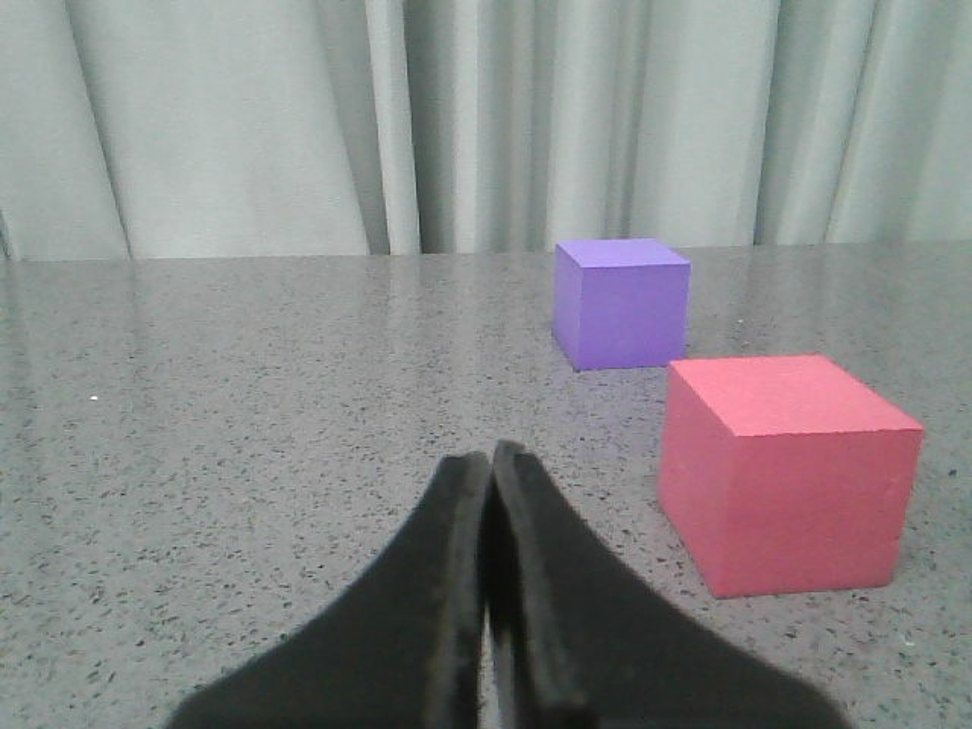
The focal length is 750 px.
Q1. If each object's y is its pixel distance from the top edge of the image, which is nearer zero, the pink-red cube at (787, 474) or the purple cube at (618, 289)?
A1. The purple cube

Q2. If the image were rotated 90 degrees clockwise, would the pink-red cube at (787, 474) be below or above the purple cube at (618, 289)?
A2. Below

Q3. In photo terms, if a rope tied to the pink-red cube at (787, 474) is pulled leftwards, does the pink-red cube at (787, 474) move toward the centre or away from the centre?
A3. Toward the centre

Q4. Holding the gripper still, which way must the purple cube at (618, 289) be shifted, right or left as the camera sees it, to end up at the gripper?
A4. Left

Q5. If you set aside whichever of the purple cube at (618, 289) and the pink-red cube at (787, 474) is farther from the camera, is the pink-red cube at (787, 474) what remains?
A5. Yes

